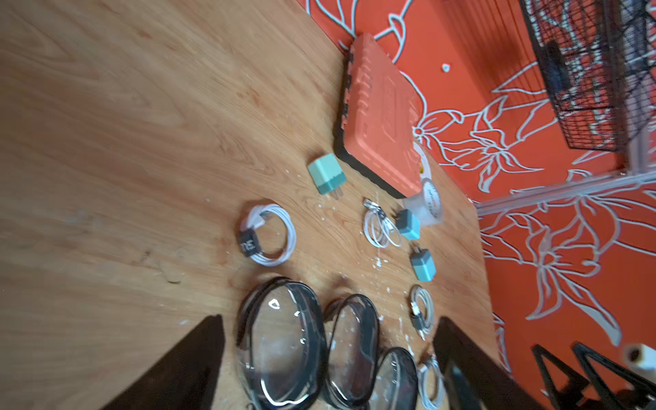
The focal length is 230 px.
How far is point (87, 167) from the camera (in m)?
0.171
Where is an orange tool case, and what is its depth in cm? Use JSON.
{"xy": [379, 113], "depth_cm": 38.6}
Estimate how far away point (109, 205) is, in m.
0.173
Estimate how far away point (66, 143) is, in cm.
16.7
